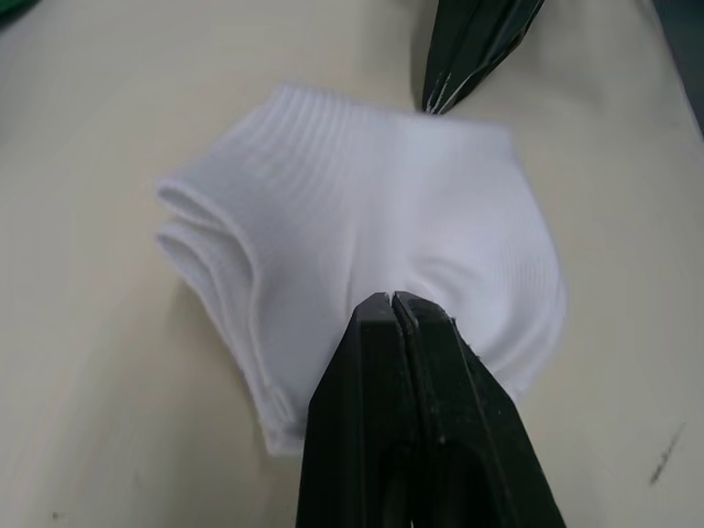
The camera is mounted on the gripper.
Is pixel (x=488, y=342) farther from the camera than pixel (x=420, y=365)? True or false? true
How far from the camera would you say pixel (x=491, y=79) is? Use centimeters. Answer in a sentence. Pixel (x=491, y=79) lies at roughly 16.4 centimeters from the camera.
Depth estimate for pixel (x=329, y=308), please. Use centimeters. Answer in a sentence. Seen from the camera, pixel (x=329, y=308) lies at a depth of 9.2 centimeters.
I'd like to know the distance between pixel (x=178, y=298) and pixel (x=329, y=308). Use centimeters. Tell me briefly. Straight-line distance, pixel (x=178, y=298) to pixel (x=329, y=308): 3.8 centimeters.
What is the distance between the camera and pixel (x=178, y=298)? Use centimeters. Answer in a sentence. Judging by eye, pixel (x=178, y=298) is 10.3 centimeters from the camera.
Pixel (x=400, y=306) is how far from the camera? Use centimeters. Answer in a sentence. The range from the camera to pixel (x=400, y=306) is 7.9 centimeters.
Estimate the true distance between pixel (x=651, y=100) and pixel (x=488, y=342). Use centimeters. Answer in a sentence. The vector from pixel (x=651, y=100) to pixel (x=488, y=342) has a length of 13.5 centimeters.
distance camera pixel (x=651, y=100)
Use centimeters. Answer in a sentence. Measured from the camera, pixel (x=651, y=100) is 16.7 centimeters away.
